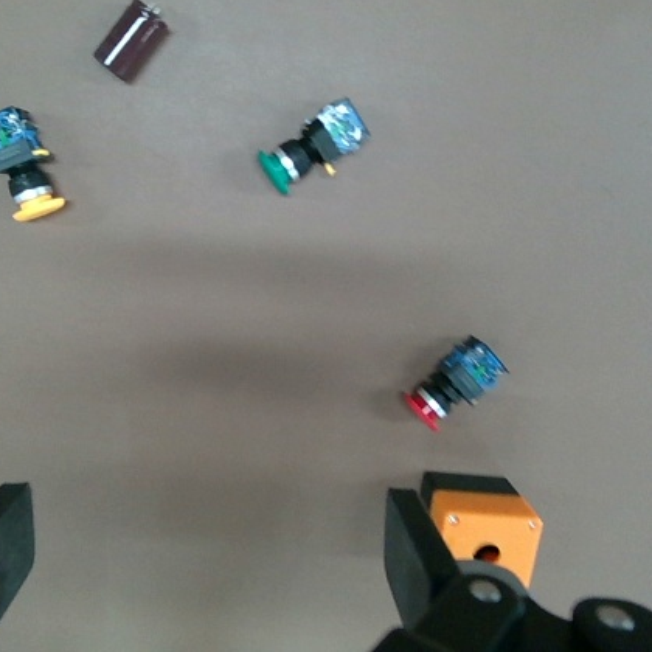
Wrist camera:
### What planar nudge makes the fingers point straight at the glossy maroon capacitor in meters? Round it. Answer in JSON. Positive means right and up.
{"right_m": -0.07, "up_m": 0.21}

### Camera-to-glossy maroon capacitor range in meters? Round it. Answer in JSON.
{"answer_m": 0.42}

